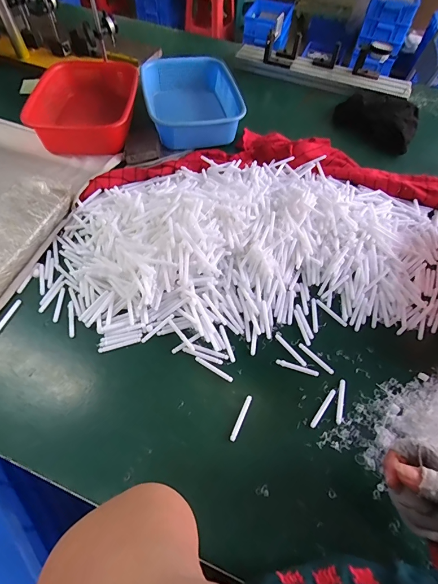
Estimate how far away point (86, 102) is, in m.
0.694
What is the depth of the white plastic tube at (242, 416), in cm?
41.9
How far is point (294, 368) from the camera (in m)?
0.461
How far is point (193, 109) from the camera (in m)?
0.738
